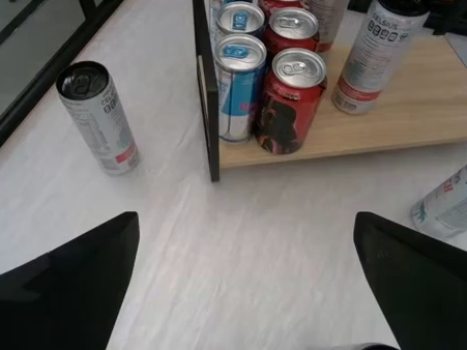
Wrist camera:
1. Could you estimate how far the canned beverage @ (84, 82) is from the fingertips of the gripper (centimetres)?
approx 28.9 cm
2. How far left or right of the fingertips is the Coke can @ (291, 30) (centimetres)?
Should be 7.3 cm to the right.
3. What vertical jog, in the gripper frame, puts the fingertips in line with the Coke can @ (291, 30) (centimetres)?
7.0 cm up in the wrist view.
